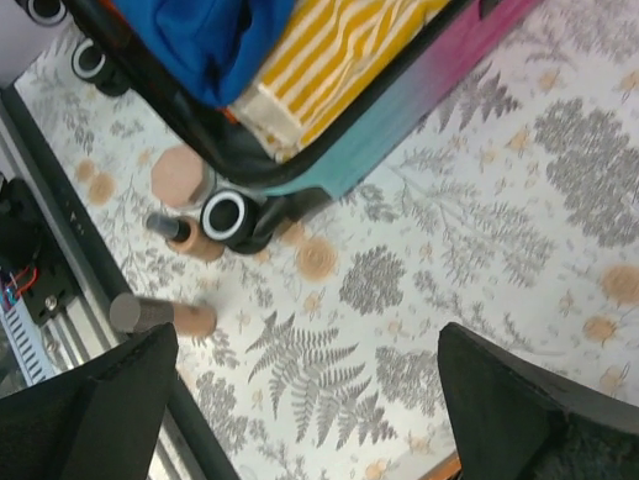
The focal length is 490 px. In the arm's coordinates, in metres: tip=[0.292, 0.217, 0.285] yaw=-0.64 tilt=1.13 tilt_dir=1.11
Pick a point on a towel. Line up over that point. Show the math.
Towel: at (354, 19)
Where the gripper would land: (426, 365)
Error right in the image ≈ -0.030 m
Error up in the image ≈ 0.271 m
Image right, in the arm's axes = (cos(yaw), sin(yaw)) = (cos(-0.64), sin(-0.64)) = (0.802, -0.597)
Image up, in the arm's axes = (-sin(yaw), cos(yaw)) = (0.597, 0.802)
Move = error right × image right + error up × image up = -0.030 × (0.802, -0.597) + 0.271 × (0.597, 0.802) = (0.138, 0.235) m
New position = tip + move = (0.292, 0.217) + (0.138, 0.235) = (0.430, 0.452) m
Distance to move = √(0.138² + 0.235²) = 0.273 m
Lined up to begin with (within 0.02 m)? 0.273 ≥ 0.02, so no
